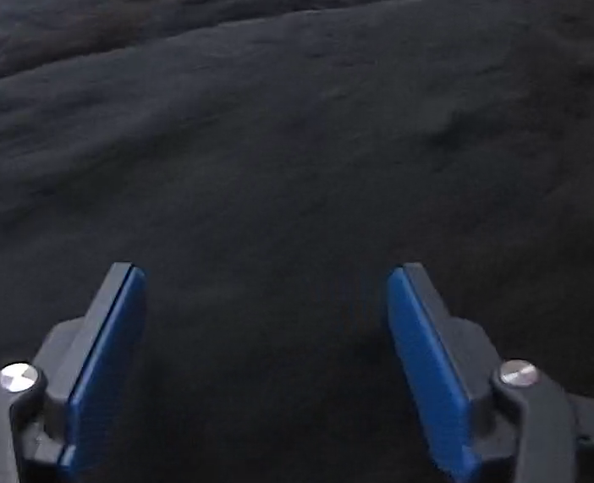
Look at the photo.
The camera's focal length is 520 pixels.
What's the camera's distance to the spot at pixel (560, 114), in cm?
Around 19.0 centimeters.
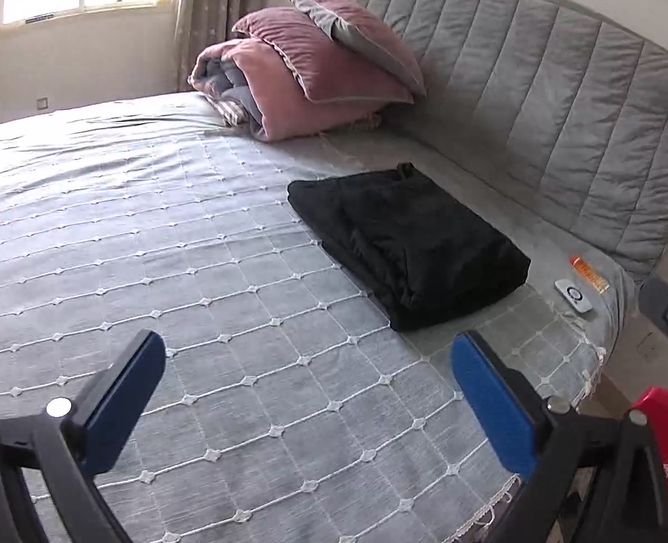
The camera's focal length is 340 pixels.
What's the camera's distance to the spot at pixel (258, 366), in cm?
Around 38.0 centimeters.
